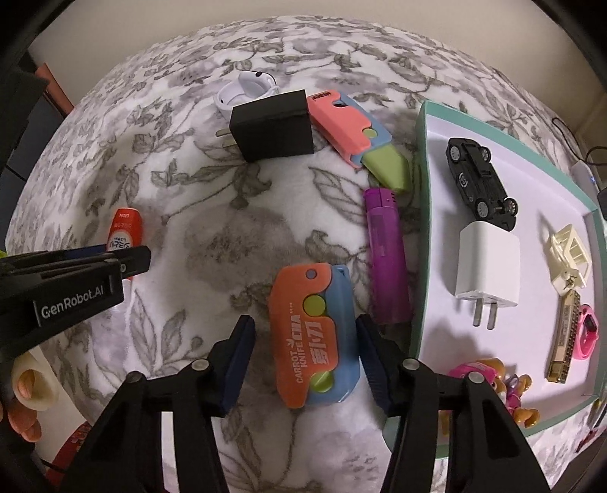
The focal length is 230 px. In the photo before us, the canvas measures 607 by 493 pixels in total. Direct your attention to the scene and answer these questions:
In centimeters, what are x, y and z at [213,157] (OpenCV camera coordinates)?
(-6.9, -8.0, 15.8)

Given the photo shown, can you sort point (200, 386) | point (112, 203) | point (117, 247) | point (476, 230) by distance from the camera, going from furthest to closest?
point (112, 203), point (117, 247), point (476, 230), point (200, 386)

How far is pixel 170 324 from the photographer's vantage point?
126 millimetres

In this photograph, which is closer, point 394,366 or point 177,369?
point 394,366

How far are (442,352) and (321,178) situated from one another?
0.13 meters

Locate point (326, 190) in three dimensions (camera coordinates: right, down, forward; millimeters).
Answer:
(15, -45, 143)

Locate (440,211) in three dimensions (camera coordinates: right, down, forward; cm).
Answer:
(9.0, -3.2, 13.1)

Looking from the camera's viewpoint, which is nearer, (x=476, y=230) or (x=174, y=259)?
(x=476, y=230)

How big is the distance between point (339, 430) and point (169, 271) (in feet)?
0.47

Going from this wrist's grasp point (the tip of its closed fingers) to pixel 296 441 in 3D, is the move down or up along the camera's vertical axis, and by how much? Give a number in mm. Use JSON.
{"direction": "down", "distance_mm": 66}

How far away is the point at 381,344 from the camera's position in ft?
0.28

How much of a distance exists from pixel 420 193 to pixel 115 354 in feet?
0.81

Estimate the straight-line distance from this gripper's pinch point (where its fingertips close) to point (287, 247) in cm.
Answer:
4.5

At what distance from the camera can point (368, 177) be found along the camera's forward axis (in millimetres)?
143

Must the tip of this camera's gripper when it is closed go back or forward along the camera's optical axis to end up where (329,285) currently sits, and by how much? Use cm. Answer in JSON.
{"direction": "back", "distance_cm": 2.3}

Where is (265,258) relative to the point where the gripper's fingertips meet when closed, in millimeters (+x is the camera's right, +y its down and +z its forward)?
(-22, -38, 4)

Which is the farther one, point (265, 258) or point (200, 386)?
point (265, 258)

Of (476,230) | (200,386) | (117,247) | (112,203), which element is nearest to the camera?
(200,386)

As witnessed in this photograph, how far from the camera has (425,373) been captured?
0.218 feet

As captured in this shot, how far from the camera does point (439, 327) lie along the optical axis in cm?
11.3

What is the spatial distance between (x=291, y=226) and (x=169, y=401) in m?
0.11

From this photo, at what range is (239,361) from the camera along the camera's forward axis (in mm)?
86

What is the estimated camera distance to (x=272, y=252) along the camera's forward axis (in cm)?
13.4

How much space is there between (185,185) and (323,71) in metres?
0.18

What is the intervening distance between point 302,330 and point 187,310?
7.5 cm

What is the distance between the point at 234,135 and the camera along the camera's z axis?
0.13 meters

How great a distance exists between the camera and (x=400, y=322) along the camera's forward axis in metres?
0.11
